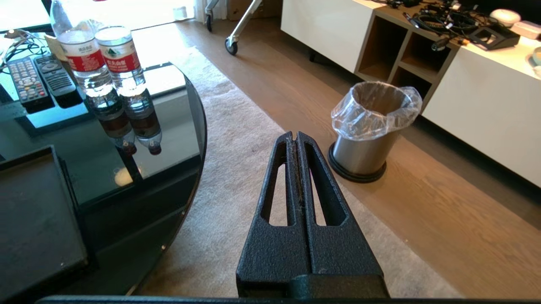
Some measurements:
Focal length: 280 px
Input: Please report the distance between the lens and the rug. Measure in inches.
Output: 30.8
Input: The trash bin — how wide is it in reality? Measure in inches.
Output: 8.9
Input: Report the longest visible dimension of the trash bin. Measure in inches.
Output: 14.3
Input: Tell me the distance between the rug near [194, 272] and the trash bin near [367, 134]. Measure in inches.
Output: 24.8
